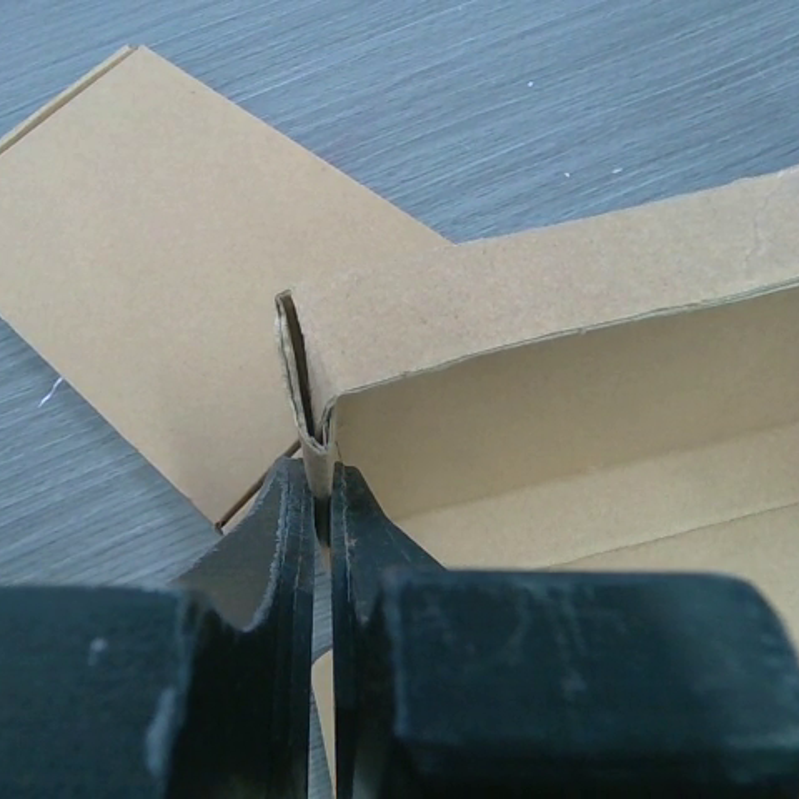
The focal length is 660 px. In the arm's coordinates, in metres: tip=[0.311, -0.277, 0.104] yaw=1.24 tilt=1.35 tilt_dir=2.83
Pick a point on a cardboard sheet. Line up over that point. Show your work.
Cardboard sheet: pixel (132, 228)
Where the gripper would land: (321, 483)
Error right in the picture ≈ -0.080 m
Error up in the picture ≈ 0.126 m
Picture right, in the arm's axes = (cos(yaw), sin(yaw)) = (cos(1.24), sin(1.24)) = (0.325, 0.946)
Picture up, in the arm's axes = (-sin(yaw), cos(yaw)) = (-0.946, 0.325)
Move = error right * picture right + error up * picture up = -0.080 * (0.325, 0.946) + 0.126 * (-0.946, 0.325) = (-0.145, -0.035) m
New position = tip + move = (0.311, -0.277) + (-0.145, -0.035) = (0.166, -0.312) m
Length of the move = sqrt((-0.145)^2 + (-0.035)^2) = 0.149 m
Lined up before moving (within 0.02 m)? 0.149 >= 0.02, so no
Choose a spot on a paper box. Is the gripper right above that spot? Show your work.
Paper box: pixel (628, 390)
Where the gripper would land: (321, 483)
Error right in the picture ≈ 0.084 m
Error up in the picture ≈ 0.034 m
Picture right, in the arm's axes = (cos(yaw), sin(yaw)) = (cos(1.24), sin(1.24)) = (0.325, 0.946)
Picture up, in the arm's axes = (-sin(yaw), cos(yaw)) = (-0.946, 0.325)
Move = error right * picture right + error up * picture up = 0.084 * (0.325, 0.946) + 0.034 * (-0.946, 0.325) = (-0.005, 0.091) m
New position = tip + move = (0.311, -0.277) + (-0.005, 0.091) = (0.306, -0.186) m
Length of the move = sqrt((-0.005)^2 + 0.091^2) = 0.091 m
Lined up (within 0.02 m)? 0.091 >= 0.02, so no
